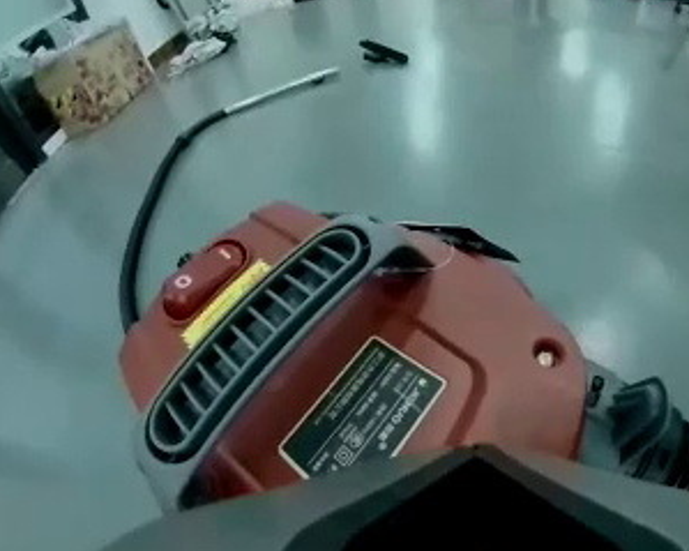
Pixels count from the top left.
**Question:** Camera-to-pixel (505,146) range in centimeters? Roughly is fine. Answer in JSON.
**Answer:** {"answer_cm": 92}

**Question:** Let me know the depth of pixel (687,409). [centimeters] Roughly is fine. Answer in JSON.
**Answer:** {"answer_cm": 40}

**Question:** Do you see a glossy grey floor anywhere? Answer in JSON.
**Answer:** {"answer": true}

